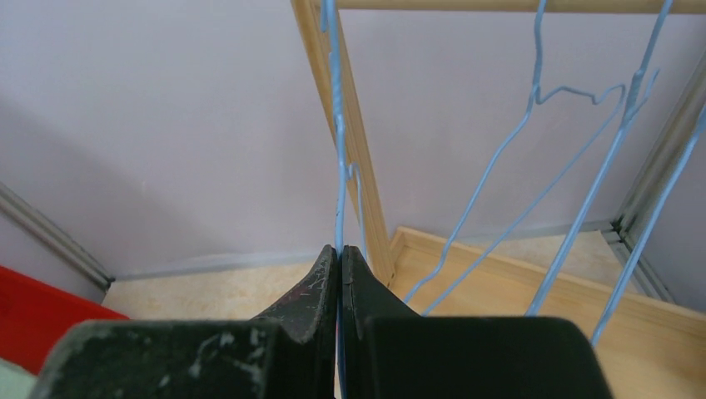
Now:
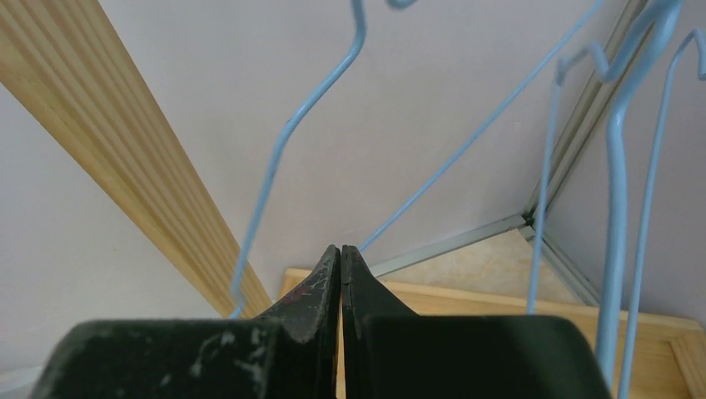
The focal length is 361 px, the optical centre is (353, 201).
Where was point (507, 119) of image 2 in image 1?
[590, 132]
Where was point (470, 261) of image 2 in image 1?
[548, 248]
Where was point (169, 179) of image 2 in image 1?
[358, 137]
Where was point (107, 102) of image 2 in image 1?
[347, 100]
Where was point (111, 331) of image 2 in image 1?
on the gripper
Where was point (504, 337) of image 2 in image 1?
on the gripper
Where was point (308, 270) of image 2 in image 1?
[415, 229]
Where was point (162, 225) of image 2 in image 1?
[352, 157]
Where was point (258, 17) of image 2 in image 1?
[409, 56]
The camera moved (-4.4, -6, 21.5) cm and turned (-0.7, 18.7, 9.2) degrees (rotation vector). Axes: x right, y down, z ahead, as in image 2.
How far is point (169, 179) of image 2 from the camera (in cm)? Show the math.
Same point in image 1: (358, 137)
Lens distortion: small
With the camera's turn undone = (358, 137) rotated by (0.7, -18.7, -9.2) degrees = (225, 139)
Parallax in x = 225 - 169 = 56 px
Pixels from centre = 225 - 353 = -128 px
Depth = (focal length × move right - pixels from centre × move ahead) / parallax = (361 × (-4.4) - (-128) × 21.5) / 56 = (-1588.4 - (-2752)) / 56 = 1163.6 / 56 = 20.8 cm
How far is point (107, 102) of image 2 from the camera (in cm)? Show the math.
Same point in image 1: (347, 100)
Lens distortion: small
With the camera's turn undone = (347, 100) rotated by (0.7, -18.7, -9.2) degrees = (206, 100)
Parallax in x = 206 - 107 = 99 px
Pixels from centre = 206 - 353 = -147 px
Depth = (focal length × move right - pixels from centre × move ahead) / parallax = (361 × (-4.4) - (-147) × 21.5) / 99 = (-1588.4 - (-3160.5)) / 99 = 1572.1 / 99 = 15.9 cm
